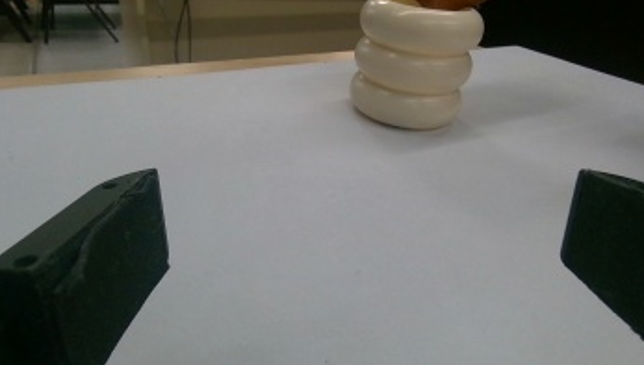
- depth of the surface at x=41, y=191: 233 mm.
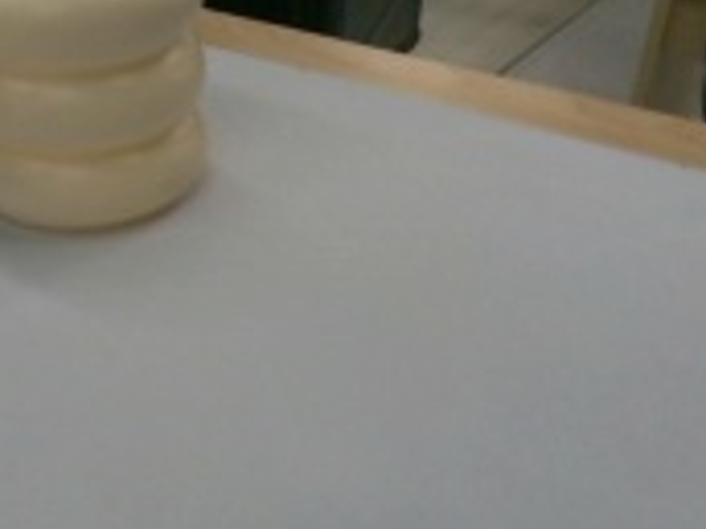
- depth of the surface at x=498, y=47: 2537 mm.
